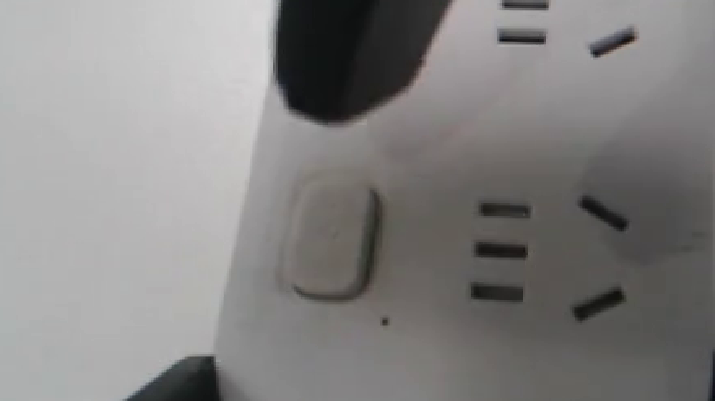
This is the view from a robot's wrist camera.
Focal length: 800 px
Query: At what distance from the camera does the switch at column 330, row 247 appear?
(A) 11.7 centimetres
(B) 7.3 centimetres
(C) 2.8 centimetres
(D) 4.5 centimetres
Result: A
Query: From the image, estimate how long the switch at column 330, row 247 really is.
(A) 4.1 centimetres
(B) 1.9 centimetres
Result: B
